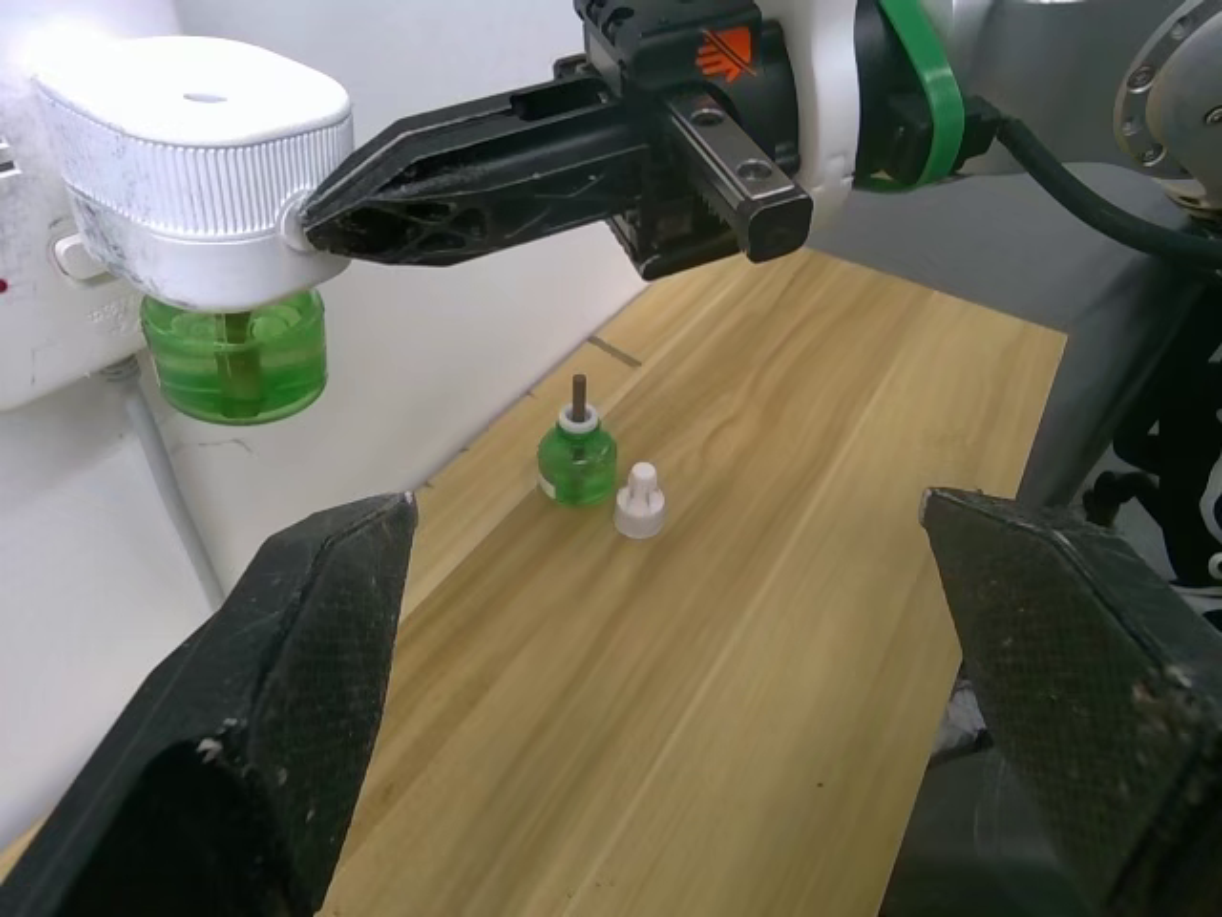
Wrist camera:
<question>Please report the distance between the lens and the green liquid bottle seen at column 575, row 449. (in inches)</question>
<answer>15.9</answer>
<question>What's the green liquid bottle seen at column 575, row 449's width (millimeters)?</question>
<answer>38</answer>
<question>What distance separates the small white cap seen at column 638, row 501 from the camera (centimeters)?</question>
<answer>40.3</answer>
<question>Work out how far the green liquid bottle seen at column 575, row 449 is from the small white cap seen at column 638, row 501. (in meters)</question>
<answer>0.043</answer>
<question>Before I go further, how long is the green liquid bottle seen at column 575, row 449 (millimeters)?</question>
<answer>71</answer>
